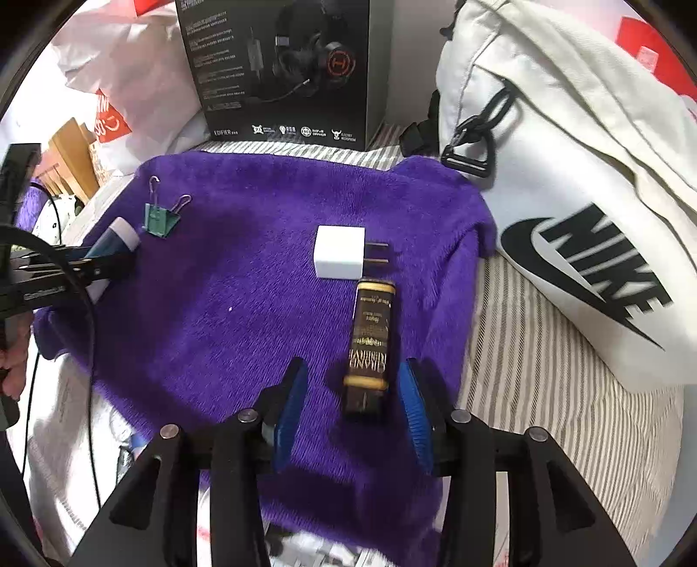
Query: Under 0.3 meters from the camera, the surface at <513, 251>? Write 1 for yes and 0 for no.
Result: 1
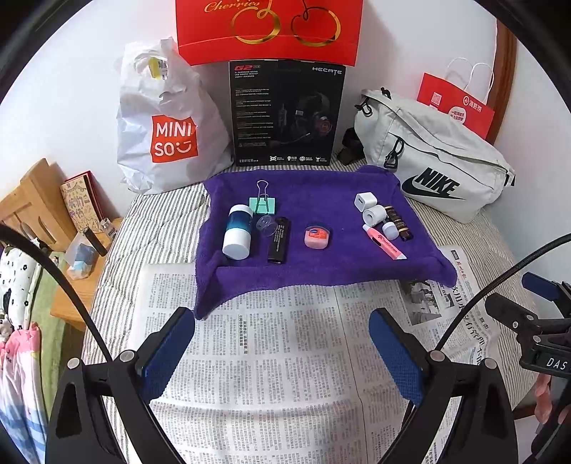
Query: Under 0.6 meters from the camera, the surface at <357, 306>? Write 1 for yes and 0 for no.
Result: 1
